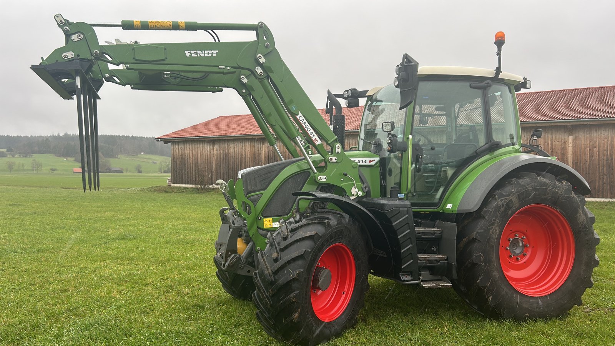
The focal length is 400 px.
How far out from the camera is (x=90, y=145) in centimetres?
401

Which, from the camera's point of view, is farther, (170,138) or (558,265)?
(170,138)

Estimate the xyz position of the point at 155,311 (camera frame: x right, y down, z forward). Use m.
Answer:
(-1.68, 1.53, 4.39)

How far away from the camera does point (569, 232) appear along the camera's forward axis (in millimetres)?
4367

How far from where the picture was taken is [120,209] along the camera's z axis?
1468 centimetres

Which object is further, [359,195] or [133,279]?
[133,279]

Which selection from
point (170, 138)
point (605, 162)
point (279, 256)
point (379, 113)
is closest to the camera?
point (279, 256)

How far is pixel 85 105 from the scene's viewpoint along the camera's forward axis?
12.9ft

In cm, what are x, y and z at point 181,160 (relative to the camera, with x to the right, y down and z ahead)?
(-844, -84, 2662)

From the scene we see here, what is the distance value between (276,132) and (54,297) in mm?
3387

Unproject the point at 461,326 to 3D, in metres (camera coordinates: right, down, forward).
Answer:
(1.53, 1.52, 3.96)

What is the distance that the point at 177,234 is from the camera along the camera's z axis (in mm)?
9531

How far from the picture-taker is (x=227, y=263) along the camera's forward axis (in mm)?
4082

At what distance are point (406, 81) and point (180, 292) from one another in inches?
149

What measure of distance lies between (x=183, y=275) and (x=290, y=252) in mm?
3255

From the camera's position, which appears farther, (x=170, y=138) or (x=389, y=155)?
(x=170, y=138)

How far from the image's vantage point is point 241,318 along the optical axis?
4145mm

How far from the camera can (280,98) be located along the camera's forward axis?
4.29 meters

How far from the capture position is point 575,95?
20.0m

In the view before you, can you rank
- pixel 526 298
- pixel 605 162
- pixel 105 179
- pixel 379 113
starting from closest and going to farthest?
pixel 526 298 → pixel 379 113 → pixel 605 162 → pixel 105 179

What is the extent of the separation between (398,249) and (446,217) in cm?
91

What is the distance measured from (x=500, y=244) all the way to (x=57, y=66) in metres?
4.78

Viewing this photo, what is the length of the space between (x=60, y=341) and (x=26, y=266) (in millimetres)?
3567
